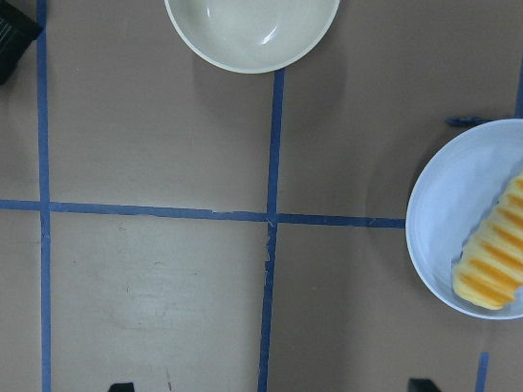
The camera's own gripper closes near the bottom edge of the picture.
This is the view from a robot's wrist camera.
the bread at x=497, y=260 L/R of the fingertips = right
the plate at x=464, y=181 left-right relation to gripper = right
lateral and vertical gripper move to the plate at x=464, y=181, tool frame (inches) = 8.9 to the right, 3.0 up
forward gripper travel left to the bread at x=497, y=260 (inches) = 10.5
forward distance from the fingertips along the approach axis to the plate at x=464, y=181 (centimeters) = 30.4
